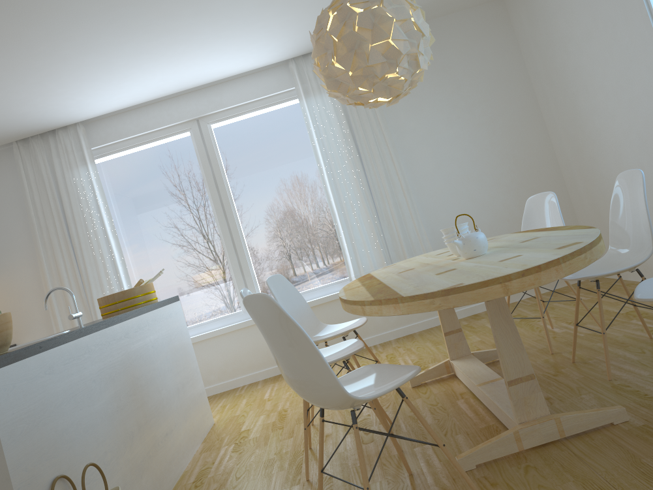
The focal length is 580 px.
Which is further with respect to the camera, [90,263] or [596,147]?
[90,263]

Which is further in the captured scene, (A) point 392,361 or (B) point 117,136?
(B) point 117,136

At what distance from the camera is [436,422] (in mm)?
2887

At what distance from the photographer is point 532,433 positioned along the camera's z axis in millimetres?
2274

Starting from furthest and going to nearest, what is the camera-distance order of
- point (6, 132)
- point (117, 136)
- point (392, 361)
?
1. point (117, 136)
2. point (6, 132)
3. point (392, 361)

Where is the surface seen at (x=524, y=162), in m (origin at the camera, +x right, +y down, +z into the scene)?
(1.81, -0.75, 5.26)

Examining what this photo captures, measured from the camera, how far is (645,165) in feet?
12.9

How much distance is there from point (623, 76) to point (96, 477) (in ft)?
12.7

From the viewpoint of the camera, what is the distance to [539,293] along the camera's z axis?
3.86 metres

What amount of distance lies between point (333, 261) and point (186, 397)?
203 centimetres

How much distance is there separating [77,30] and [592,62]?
3552 millimetres

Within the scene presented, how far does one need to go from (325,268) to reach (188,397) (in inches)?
76.6

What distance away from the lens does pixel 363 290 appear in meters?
2.79

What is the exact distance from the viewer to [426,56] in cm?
287

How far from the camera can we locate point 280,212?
211 inches

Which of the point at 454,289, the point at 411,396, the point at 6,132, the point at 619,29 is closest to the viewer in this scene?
the point at 454,289

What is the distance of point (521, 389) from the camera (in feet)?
7.59

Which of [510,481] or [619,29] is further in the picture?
[619,29]

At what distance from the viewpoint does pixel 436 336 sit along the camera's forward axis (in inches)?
189

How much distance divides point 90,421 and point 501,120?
14.0 ft

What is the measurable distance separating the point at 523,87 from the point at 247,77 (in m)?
2.55

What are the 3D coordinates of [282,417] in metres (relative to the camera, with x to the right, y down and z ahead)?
(-0.28, 1.11, 3.81)

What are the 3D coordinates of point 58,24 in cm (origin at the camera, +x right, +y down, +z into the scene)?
(-160, -131, 335)
